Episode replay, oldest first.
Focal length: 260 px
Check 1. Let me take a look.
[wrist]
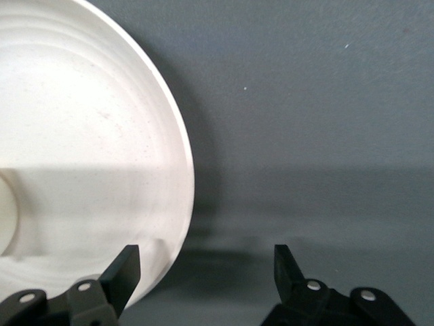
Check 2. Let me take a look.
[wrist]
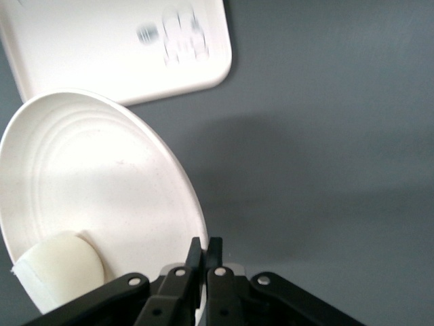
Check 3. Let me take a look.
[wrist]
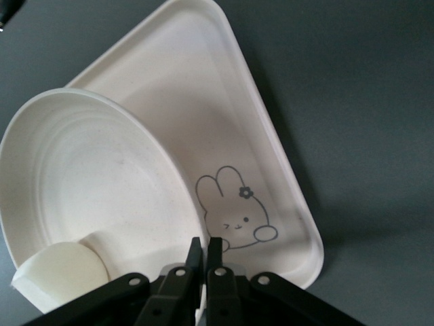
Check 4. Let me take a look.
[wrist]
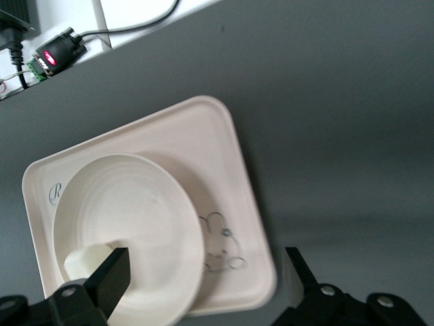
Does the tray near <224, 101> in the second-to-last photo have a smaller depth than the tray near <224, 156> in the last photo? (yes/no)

yes

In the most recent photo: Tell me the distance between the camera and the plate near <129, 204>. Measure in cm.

31.7 centimeters

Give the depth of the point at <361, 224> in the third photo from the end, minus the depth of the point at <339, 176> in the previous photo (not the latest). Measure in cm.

17.8 centimeters

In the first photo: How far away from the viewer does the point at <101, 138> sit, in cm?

16.2 centimeters

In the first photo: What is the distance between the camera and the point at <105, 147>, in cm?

16.3 centimeters

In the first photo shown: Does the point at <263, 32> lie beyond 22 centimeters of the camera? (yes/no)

no

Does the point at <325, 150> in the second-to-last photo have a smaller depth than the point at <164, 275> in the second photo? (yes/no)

no

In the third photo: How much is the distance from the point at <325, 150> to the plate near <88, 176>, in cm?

18.1 centimeters

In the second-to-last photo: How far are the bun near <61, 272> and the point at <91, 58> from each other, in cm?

18.3 centimeters

